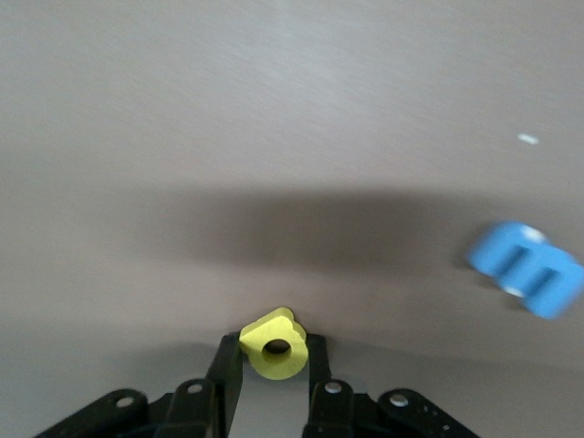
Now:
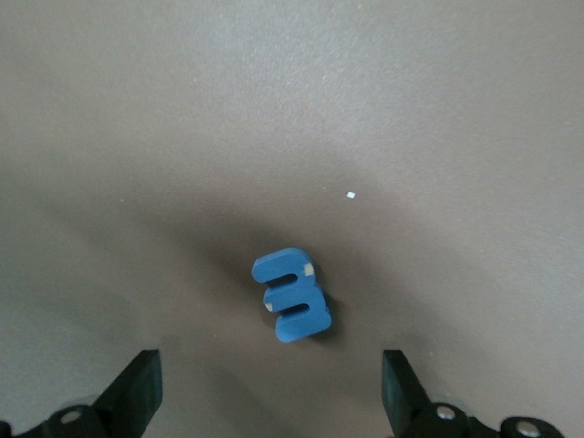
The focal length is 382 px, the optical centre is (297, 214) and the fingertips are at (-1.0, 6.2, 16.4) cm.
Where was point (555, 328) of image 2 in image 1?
out of view
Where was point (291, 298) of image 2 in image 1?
[537, 273]
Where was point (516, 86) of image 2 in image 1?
out of view
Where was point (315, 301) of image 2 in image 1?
[566, 265]
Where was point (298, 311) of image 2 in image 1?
[550, 281]
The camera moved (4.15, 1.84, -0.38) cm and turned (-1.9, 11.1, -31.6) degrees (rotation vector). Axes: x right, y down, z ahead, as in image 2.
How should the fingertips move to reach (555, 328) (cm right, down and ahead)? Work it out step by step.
Same point in image 1: out of view, so can't triangulate
Depth ≈ 16.7 cm
Right of the camera ≈ 11.5 cm
Down from the camera ≈ 5.1 cm
From the fingertips = (right, down, depth) - fingertips = (11.5, 5.1, 16.7) - (-1.0, 6.2, 16.4) = (12.5, -1.1, 0.3) cm
Between the fingers? no
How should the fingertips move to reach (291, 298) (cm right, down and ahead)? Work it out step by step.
Same point in image 1: (537, 273)
Lens distortion: small
Without the rotation = (537, 273) rotated by (1.9, -11.1, 31.6) degrees = (391, 344)
Shift in x = 391 - 291 = 100 px
Pixels from centre = 391 - 297 = 94 px
Depth = (focal length * move right - pixels from centre * move ahead) / shift = (382 * 4.15 - 94 * (-0.38)) / 100 = (1585.3 - (-35.72)) / 100 = 1621.02 / 100 = 16.2 cm
Right of the camera = (x - centre x) * depth / focal length = (291 - 297) * 16.2 / 382 = -0.3 cm
Down from the camera = (y - centre y) * depth / focal length = (298 - 214) * 16.2 / 382 = 3.6 cm
From the fingertips = (right, down, depth) - fingertips = (-0.3, 3.6, 16.2) - (-1.0, 6.2, 16.4) = (0.7, -2.6, -0.2) cm
Between the fingers? no
